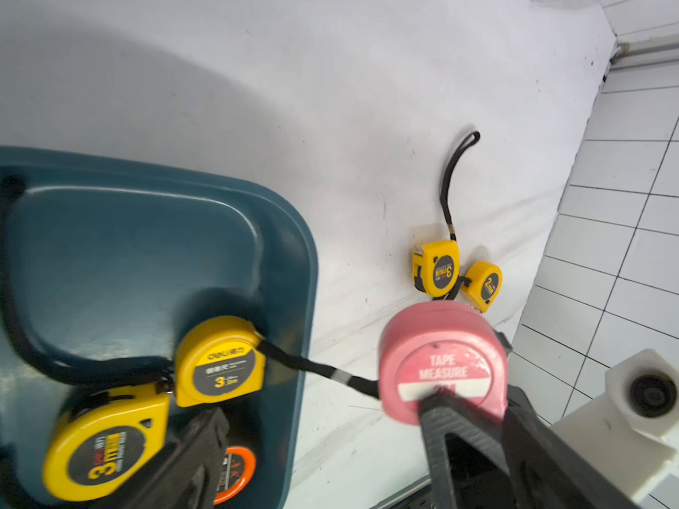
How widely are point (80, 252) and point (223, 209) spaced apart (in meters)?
0.076

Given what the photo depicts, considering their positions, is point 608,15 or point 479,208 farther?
point 608,15

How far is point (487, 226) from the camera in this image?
1.293 feet

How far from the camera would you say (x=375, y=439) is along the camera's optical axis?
387 mm

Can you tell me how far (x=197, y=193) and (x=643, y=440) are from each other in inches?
9.89

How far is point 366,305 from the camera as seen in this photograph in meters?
0.303

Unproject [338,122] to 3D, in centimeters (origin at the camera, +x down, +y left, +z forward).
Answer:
(-9.5, 0.0, 22.9)

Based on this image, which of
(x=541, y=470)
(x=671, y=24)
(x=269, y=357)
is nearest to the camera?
(x=541, y=470)

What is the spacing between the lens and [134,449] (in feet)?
0.599

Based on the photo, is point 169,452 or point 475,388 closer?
point 169,452

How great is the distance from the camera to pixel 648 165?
0.475 metres

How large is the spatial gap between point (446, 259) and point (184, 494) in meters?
0.286

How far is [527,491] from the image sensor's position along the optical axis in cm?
8.3

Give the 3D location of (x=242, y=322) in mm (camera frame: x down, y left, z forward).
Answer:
(44, 66, 208)

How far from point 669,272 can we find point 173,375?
0.685m

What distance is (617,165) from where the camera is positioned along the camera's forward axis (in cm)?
50.6

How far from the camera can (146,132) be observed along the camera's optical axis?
0.168 m

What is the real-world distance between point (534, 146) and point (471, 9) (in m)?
0.215

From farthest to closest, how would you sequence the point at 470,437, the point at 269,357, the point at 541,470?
the point at 269,357 → the point at 470,437 → the point at 541,470

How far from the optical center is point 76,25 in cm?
14.2

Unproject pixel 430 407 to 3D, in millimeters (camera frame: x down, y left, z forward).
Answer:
(63, -40, 129)

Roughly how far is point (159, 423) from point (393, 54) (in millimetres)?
298

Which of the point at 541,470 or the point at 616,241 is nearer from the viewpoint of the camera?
the point at 541,470
